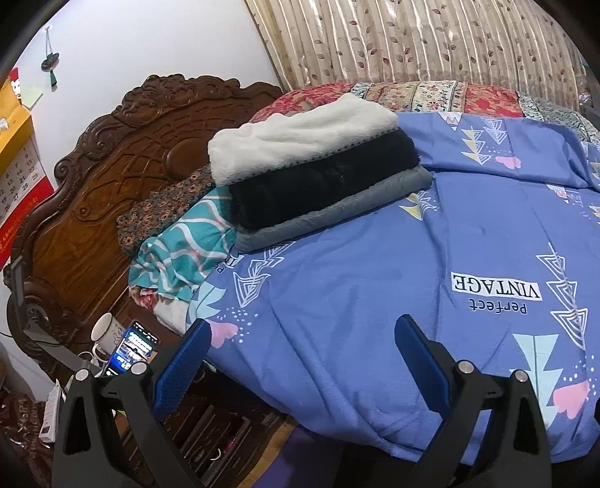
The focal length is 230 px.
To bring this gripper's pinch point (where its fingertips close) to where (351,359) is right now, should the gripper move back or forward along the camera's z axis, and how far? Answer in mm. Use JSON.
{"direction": "forward", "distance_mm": 130}

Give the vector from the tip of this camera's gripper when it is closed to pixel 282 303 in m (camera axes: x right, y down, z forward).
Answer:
(-0.029, 0.041, 0.234)

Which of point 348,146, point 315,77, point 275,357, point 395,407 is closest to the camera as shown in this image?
point 395,407

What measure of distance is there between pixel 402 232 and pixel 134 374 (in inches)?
17.05

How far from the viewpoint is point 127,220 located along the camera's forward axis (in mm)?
570

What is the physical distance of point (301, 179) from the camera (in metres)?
0.456

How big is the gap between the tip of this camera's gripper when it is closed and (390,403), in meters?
0.176

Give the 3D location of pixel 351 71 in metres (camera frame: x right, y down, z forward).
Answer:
(0.300, -1.084, 1.018)

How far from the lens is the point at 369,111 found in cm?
43.5

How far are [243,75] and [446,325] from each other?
139.7cm

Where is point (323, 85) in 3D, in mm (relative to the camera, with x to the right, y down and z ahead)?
(99, -739, 800)

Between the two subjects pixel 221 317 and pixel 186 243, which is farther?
pixel 186 243

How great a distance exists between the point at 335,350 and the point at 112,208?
2.516 ft

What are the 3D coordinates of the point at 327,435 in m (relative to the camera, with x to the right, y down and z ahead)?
(0.034, 0.227, 0.228)

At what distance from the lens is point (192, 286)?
46.7 centimetres

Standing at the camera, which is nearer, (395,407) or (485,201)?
(395,407)

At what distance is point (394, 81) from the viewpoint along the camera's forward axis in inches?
36.87

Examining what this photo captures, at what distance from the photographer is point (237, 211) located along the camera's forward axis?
0.479 m

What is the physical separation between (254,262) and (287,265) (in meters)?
0.088

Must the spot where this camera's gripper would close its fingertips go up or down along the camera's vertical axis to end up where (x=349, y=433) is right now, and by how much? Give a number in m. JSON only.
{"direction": "down", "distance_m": 0.164}

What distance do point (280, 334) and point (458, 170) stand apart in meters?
0.582

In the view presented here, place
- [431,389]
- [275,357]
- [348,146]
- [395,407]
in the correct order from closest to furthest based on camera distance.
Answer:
[431,389] → [395,407] → [275,357] → [348,146]

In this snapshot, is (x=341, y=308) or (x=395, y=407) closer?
(x=395, y=407)

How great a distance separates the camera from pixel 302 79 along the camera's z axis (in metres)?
1.149

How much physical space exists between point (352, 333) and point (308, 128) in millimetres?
424

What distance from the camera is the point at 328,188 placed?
46.7 centimetres

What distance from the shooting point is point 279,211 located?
18.63 inches
